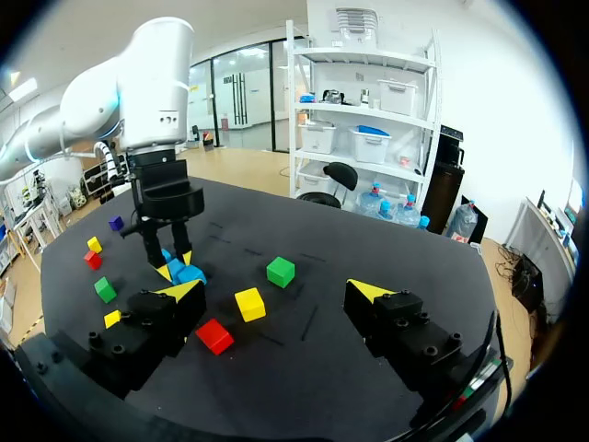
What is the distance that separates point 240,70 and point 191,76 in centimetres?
141.0

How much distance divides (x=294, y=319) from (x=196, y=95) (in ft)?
15.691

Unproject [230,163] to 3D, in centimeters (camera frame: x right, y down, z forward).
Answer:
(-83.9, -83.9, 308.4)

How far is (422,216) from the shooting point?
88.3cm

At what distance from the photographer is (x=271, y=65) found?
264.0cm

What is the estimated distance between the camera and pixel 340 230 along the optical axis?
39.0 cm

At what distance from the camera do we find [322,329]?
21.4cm

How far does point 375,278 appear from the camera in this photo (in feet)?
0.916

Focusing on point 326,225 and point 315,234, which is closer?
point 315,234

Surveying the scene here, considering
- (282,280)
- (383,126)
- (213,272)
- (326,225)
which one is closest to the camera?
(282,280)

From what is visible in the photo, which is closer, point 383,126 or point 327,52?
point 327,52

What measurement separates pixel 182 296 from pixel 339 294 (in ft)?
0.785

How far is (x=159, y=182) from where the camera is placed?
0.198 meters

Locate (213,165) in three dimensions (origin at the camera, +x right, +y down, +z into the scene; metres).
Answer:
(-1.122, -0.814, 3.051)

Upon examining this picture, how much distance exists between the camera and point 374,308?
72 millimetres

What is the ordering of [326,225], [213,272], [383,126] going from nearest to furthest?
[213,272] → [326,225] → [383,126]

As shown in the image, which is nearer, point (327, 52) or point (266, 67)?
point (327, 52)

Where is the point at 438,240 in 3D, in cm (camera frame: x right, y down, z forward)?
(36.4, 6.2, 33.9)

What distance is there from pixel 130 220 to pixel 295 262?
1.530 ft

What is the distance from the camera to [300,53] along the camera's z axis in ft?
3.652

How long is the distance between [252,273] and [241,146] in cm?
392.6

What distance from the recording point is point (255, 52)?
2.580 meters

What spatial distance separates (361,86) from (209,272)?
187.2 cm
